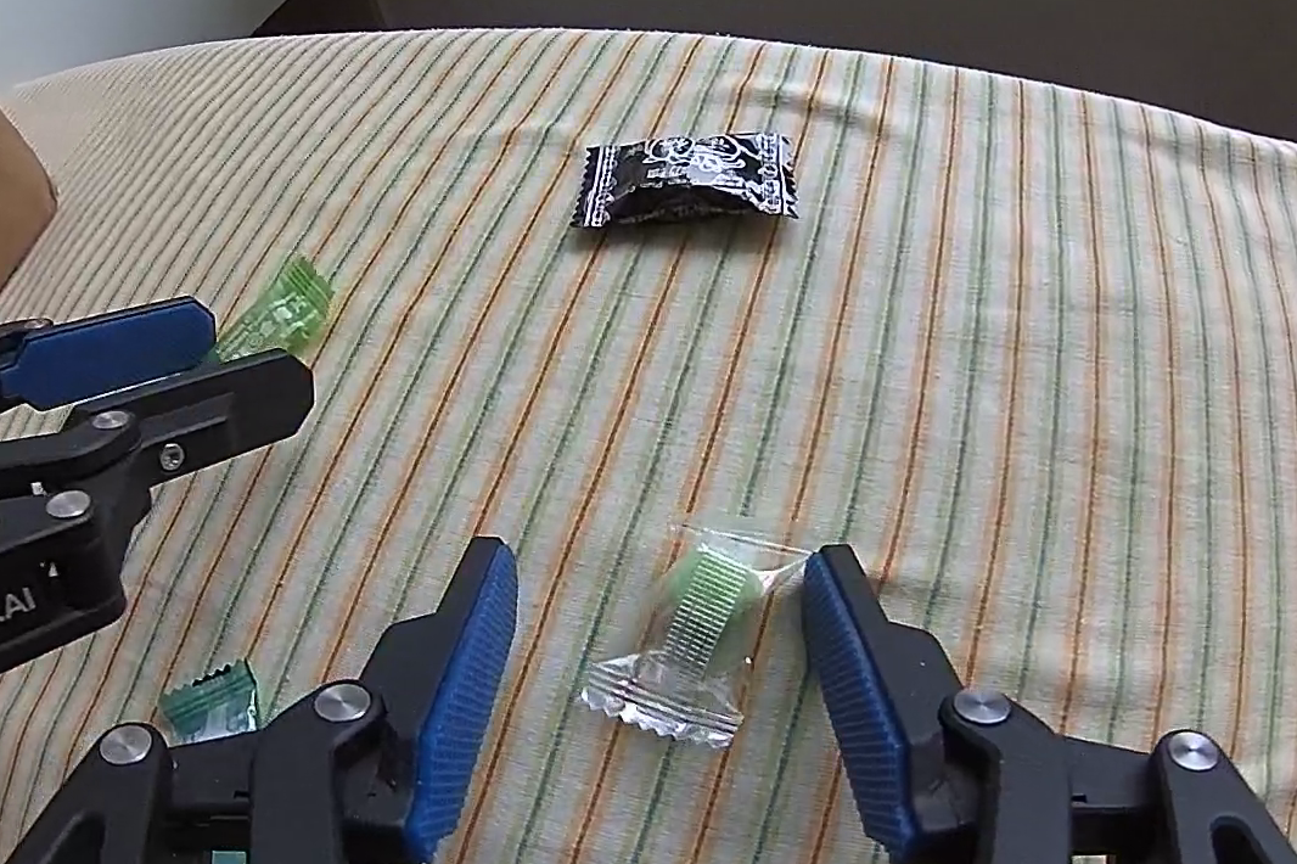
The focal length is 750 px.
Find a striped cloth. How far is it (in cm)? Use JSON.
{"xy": [1191, 422], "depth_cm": 12.8}
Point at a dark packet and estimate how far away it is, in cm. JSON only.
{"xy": [650, 181], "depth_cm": 17.0}
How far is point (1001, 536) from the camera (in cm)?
12.4
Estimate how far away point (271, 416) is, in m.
0.140
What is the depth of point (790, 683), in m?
0.116
